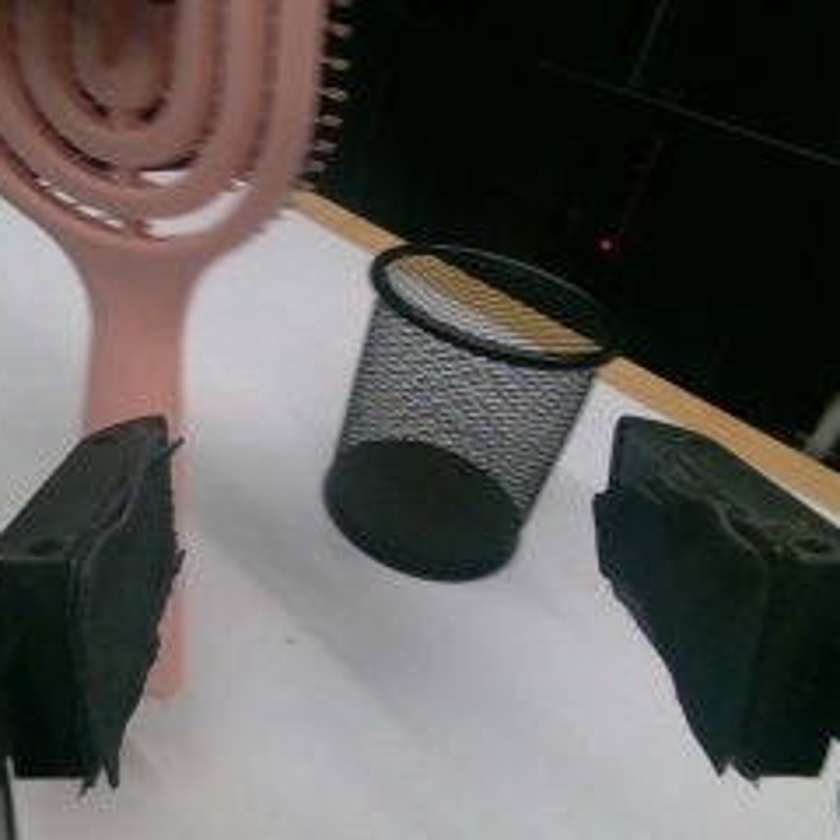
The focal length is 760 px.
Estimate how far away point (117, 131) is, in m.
0.13
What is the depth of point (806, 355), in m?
1.53
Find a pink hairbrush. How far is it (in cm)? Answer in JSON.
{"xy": [89, 96], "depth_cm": 12.6}
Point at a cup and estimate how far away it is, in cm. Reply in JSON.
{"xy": [439, 348], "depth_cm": 23.7}
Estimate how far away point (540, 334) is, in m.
0.29
